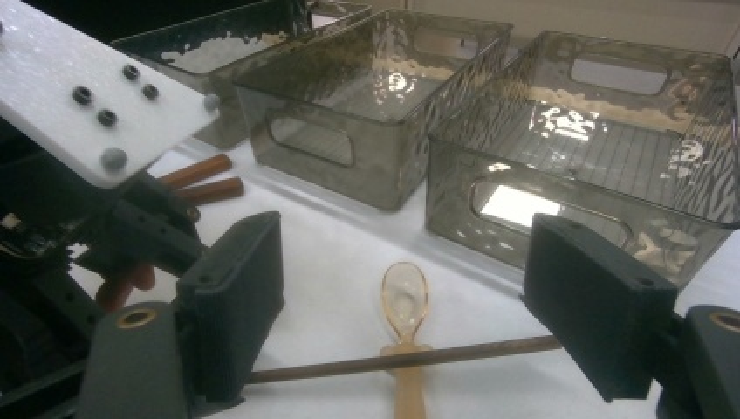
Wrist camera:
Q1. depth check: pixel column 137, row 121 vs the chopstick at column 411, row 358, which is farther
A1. chopstick at column 411, row 358

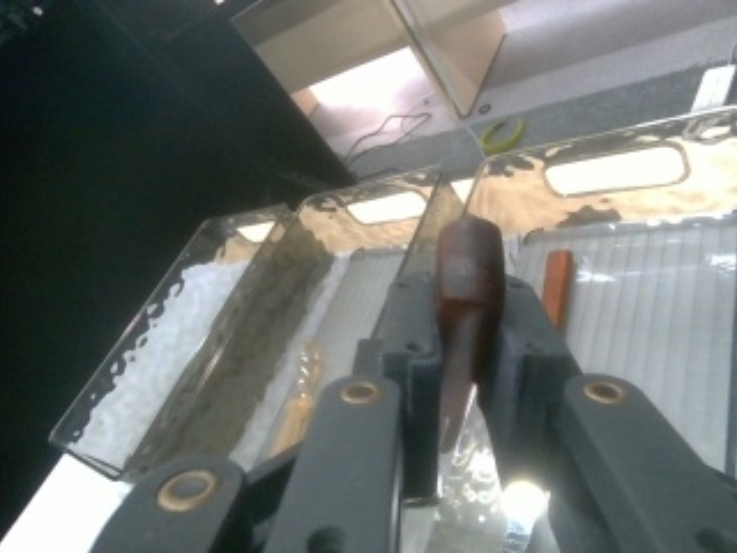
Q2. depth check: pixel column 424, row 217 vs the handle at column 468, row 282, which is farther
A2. pixel column 424, row 217

